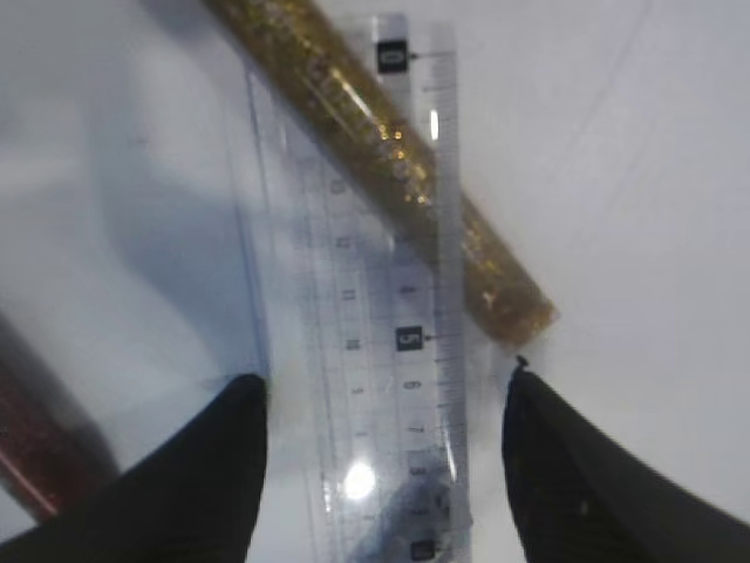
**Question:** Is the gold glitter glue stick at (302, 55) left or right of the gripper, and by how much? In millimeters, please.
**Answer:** 13 mm to the left

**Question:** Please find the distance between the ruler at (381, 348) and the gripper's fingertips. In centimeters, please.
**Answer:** 1.4 cm

